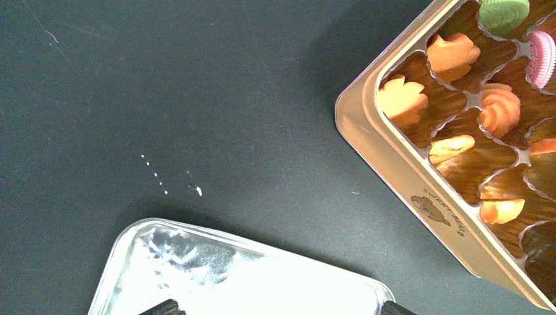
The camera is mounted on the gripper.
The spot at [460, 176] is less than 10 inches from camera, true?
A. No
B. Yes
B.
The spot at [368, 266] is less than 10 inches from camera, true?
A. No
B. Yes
B.
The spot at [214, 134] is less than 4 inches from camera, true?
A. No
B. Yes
A.
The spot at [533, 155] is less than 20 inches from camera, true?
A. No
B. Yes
B.
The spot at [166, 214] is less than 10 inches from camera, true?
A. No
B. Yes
B.
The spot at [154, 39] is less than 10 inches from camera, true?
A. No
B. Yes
B.
